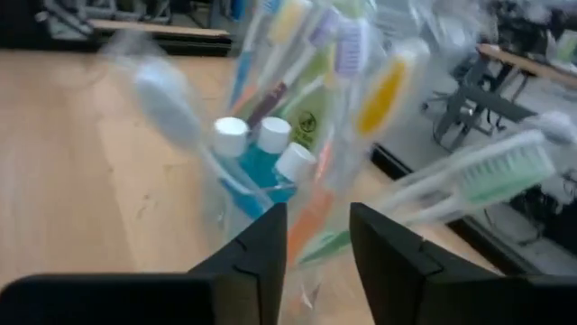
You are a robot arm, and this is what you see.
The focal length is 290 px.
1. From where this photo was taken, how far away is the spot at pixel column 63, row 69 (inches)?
15.9
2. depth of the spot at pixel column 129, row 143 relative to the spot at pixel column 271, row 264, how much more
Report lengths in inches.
9.5
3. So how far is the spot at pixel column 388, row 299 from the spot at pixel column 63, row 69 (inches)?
19.9
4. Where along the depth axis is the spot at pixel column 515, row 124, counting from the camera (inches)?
91.4
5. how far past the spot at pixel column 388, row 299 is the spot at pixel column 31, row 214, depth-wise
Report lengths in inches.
5.7
